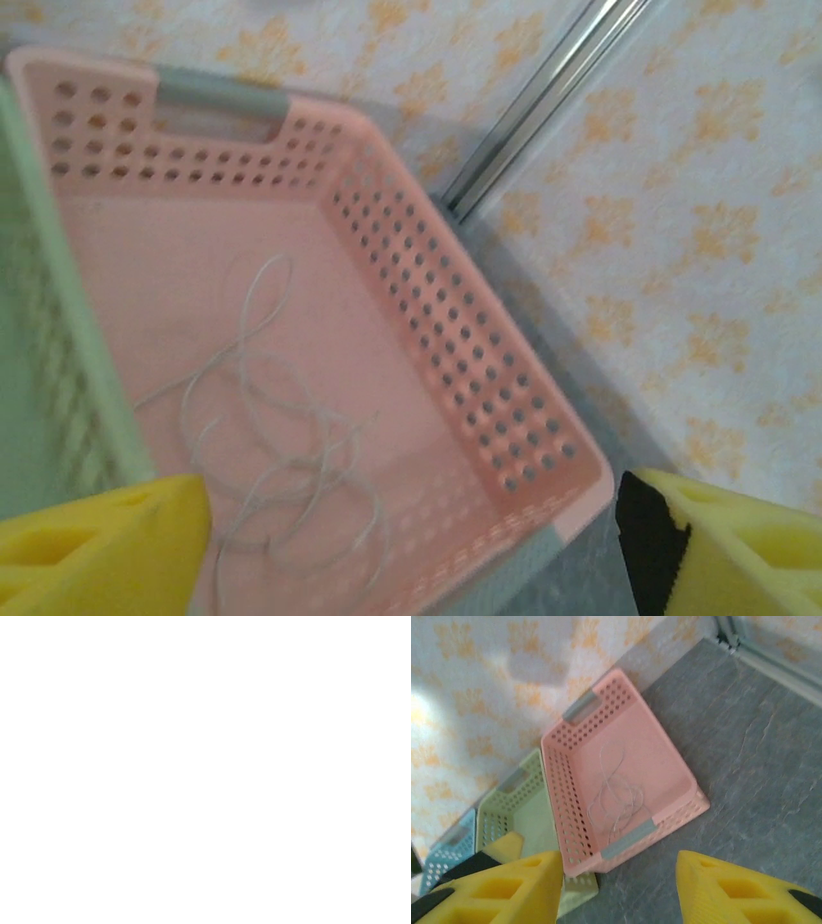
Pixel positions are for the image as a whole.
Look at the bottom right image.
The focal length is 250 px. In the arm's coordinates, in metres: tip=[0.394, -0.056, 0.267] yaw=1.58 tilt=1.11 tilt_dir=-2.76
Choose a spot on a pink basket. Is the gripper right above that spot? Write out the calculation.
Pink basket: at (559, 802)
Spot straight below the gripper: (757, 895)
Gap right in the image ≈ -0.253 m
Gap up in the image ≈ 0.145 m
Image right, in the arm's axes = (cos(yaw), sin(yaw)) = (cos(1.58), sin(1.58)) = (-0.009, 1.000)
Image up, in the arm's axes = (-sin(yaw), cos(yaw)) = (-1.000, -0.009)
Move = gap right × image right + gap up × image up = -0.253 × (-0.009, 1.000) + 0.145 × (-1.000, -0.009) = (-0.143, -0.254) m
Goal = tip + move = (0.394, -0.056) + (-0.143, -0.254) = (0.251, -0.310) m
Length of the move = √((-0.143)² + (-0.254)²) = 0.291 m
Lined up (within 0.02 m)? 0.291 ≥ 0.02, so no
